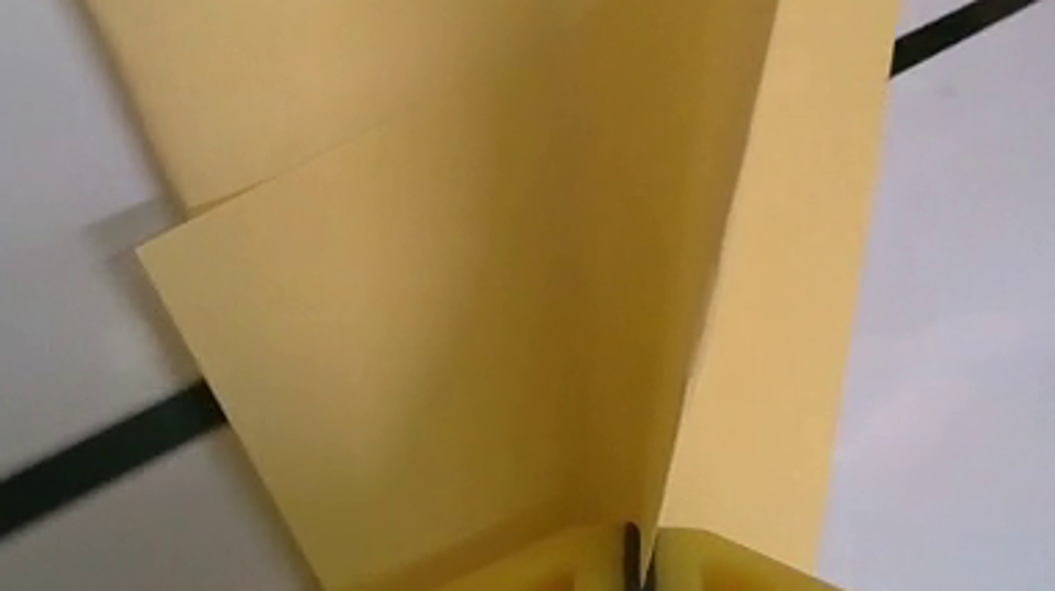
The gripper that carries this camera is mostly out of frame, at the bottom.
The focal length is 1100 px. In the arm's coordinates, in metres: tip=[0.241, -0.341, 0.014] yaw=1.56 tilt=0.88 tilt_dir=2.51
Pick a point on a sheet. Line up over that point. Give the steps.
Sheet: at (495, 70)
Going straight down, the gripper lands at: (604, 576)
Error right in the image ≈ -0.013 m
Error up in the image ≈ 0.045 m
Image right, in the arm's axes = (cos(yaw), sin(yaw)) = (cos(1.56), sin(1.56)) = (0.011, 1.000)
Image up, in the arm's axes = (-sin(yaw), cos(yaw)) = (-1.000, 0.011)
Move = error right × image right + error up × image up = -0.013 × (0.011, 1.000) + 0.045 × (-1.000, 0.011) = (-0.045, -0.013) m
Goal = tip + move = (0.241, -0.341) + (-0.045, -0.013) = (0.196, -0.354) m
Length of the move = √((-0.045)² + (-0.013)²) = 0.047 m
Lined up to begin with (within 0.02 m)? 0.047 ≥ 0.02, so no
